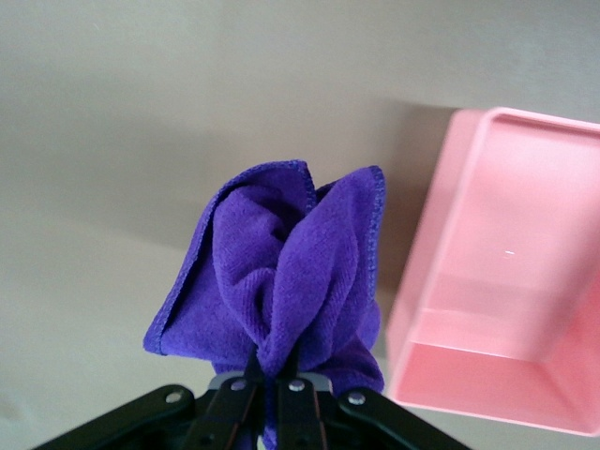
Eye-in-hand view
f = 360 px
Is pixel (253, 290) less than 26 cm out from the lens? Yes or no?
Yes.

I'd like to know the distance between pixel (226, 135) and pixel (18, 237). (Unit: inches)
Best guess: 13 in.

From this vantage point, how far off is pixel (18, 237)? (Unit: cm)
Depth: 47 cm.

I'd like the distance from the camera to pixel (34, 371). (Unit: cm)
56 cm from the camera.

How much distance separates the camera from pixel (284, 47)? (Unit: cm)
About 36 cm.

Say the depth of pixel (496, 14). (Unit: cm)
Roughly 33 cm.

